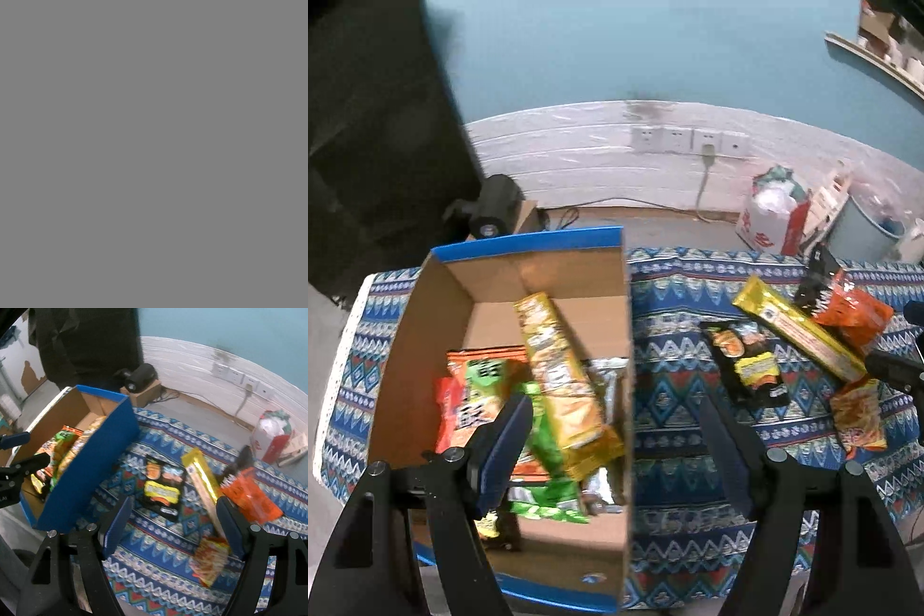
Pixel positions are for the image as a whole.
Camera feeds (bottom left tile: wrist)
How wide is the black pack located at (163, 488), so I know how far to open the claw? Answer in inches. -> Best guess: 2.8 inches.
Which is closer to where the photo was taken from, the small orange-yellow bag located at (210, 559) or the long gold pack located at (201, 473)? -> I'd say the small orange-yellow bag.
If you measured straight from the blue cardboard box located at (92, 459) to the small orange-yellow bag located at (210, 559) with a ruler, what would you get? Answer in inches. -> Around 10.4 inches, point to point.
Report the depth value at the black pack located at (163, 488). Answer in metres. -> That's 0.258 metres.
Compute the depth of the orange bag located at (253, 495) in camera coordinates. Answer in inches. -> 8.4 inches from the camera.
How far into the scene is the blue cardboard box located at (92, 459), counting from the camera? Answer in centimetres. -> The blue cardboard box located at (92, 459) sits about 23.4 centimetres away.
